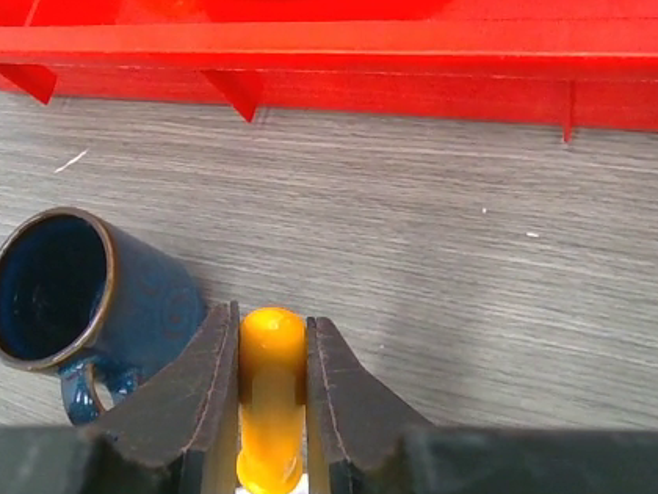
Prompt: Does the surface at (x=180, y=257) lie farther from the camera than the surface at (x=547, y=341)? True or false?
Response: true

Prompt: Please give distance of the surface at (x=547, y=341) from the surface at (x=180, y=257). No need to be exact.
Response: 7 inches

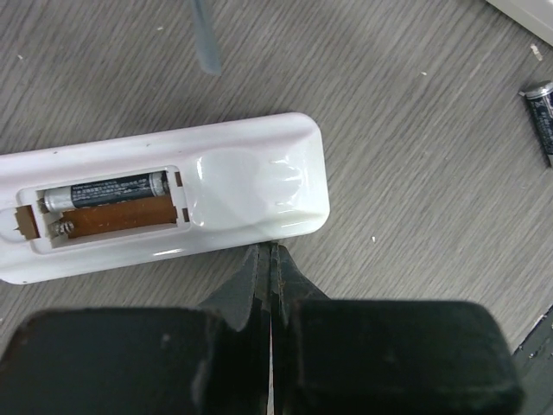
Prompt: Does the surface at (x=437, y=199) lie farther from the camera than the surface at (x=202, y=201)? True or false?
Response: true

Prompt: Please give distance of the surface at (x=322, y=92) from the surface at (x=437, y=199). No need to be exact.
Response: 3 inches

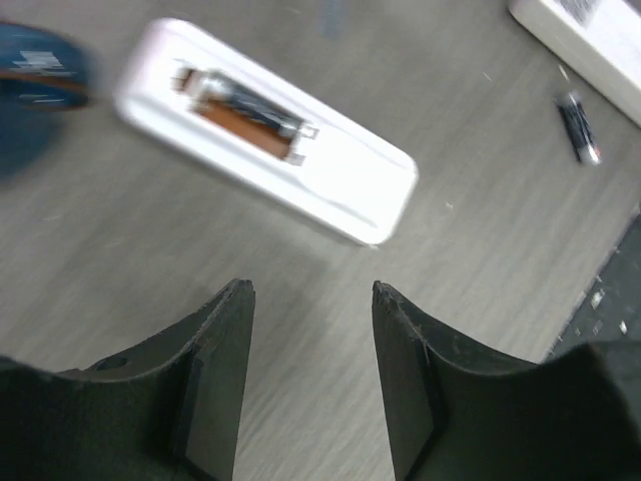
Prompt: Does the surface at (x=238, y=338) lie farther from the camera than the surface at (x=294, y=300)? True or false?
Response: false

Prompt: Please give distance of the surface at (x=309, y=234) from the surface at (x=240, y=301). No need to be exact.
Response: 3 inches

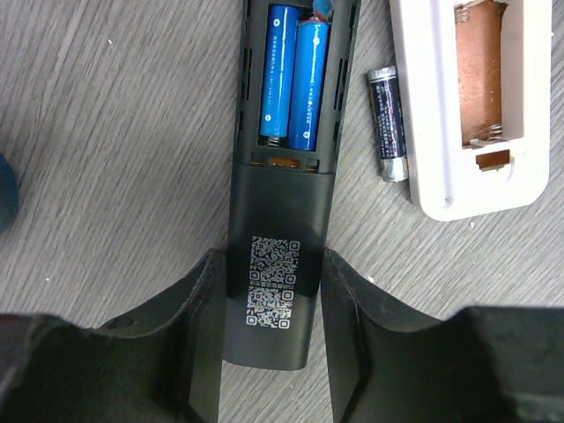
Prompt: Does the surface at (x=509, y=260) lie farther from the camera than the surface at (x=226, y=31)? True or false?
Response: true

Prompt: Please give distance of the surface at (x=509, y=260) from the surface at (x=226, y=31). No need to be exact.
Response: 6 inches

